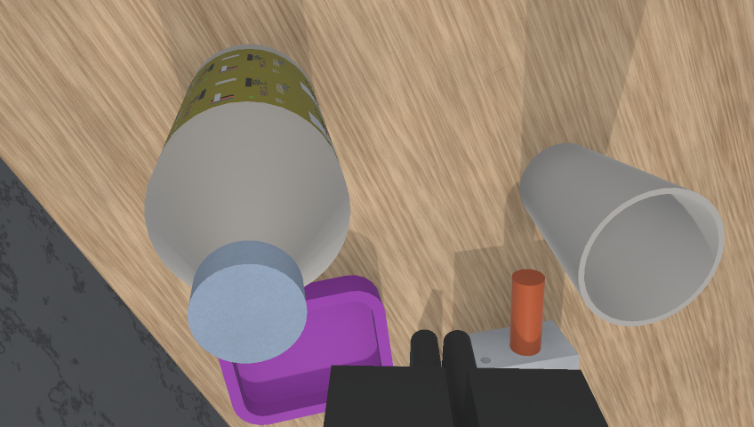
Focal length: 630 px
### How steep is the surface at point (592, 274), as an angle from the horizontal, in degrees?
84

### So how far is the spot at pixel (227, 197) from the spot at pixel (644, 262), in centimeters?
25.7

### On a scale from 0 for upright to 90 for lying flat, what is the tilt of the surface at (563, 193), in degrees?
6

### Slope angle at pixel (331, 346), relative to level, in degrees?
0

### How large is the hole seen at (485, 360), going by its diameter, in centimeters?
0.7

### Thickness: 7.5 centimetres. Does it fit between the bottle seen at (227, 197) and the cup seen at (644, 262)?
yes

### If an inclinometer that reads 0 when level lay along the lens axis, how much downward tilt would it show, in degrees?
64

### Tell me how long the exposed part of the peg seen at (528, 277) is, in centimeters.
5.3

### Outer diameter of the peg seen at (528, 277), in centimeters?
2.0

